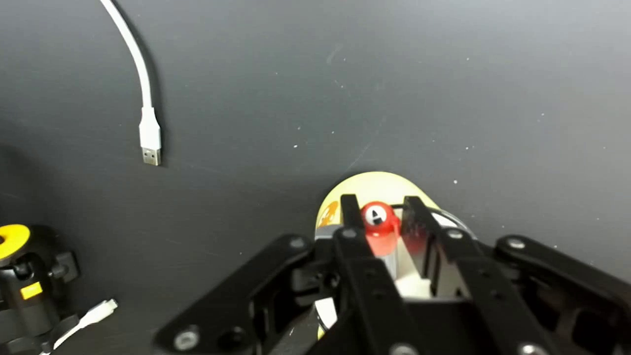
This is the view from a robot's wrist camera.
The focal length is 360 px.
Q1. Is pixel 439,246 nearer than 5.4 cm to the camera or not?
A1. no

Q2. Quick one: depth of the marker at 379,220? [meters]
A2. Estimated at 0.164 m.

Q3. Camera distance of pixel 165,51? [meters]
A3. I'd estimate 0.243 m.

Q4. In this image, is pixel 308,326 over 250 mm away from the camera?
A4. yes

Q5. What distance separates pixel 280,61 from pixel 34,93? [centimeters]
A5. I get 17.1 cm.

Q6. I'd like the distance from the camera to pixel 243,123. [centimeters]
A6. 25.8 cm, roughly.

